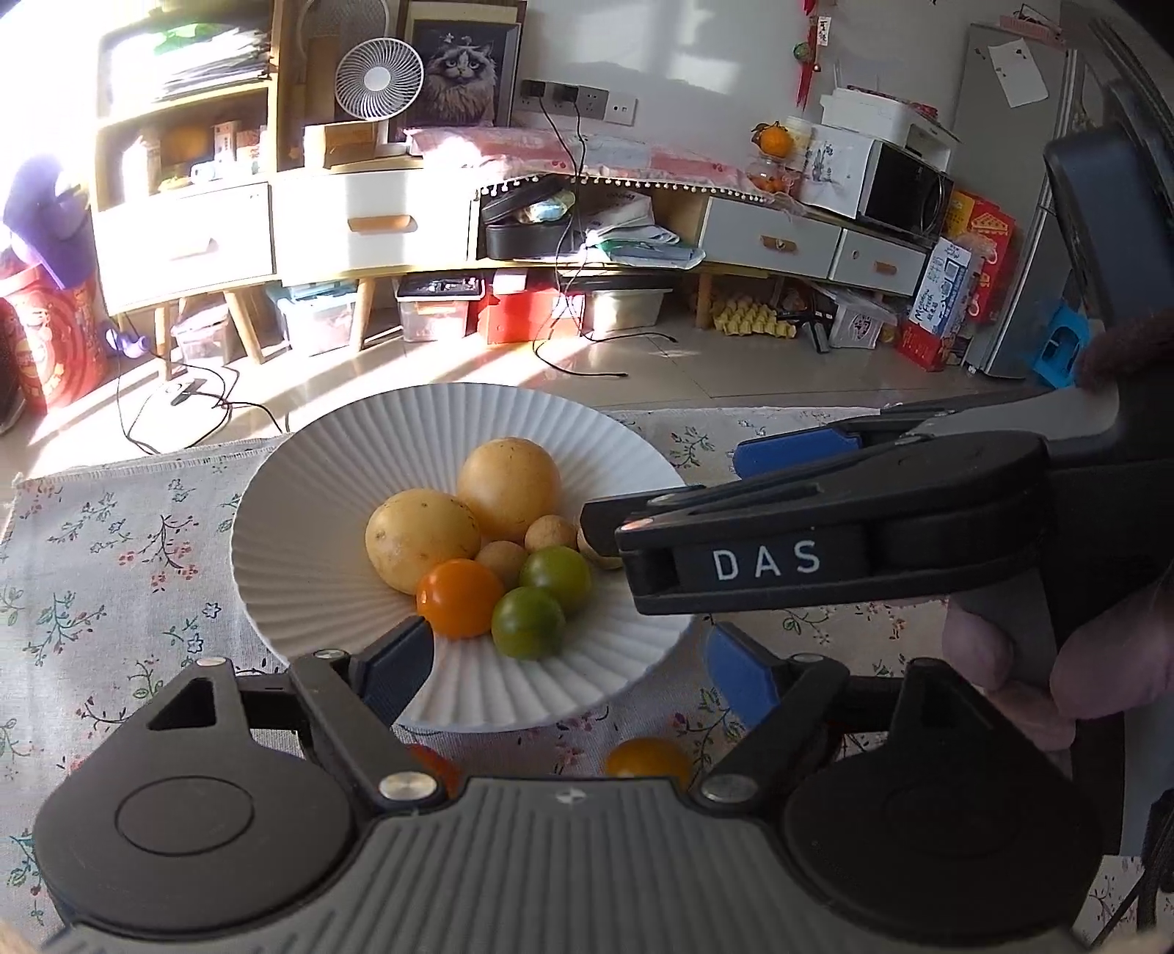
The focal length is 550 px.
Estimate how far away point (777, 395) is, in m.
1.180
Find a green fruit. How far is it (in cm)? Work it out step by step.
Location: (527, 617)
Edges: (522, 658), (534, 587)
Size in pixels = sqrt((534 - 522)^2 + (658 - 587)^2) = 72 px
True size: about 2.6 cm
Depth = focal length * true size / size in pixels = 550 * 2.6 / 72 = 19.9 cm
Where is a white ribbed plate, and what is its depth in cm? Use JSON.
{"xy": [307, 584], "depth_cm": 20.5}
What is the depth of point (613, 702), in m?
0.208
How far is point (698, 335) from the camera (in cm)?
134.4
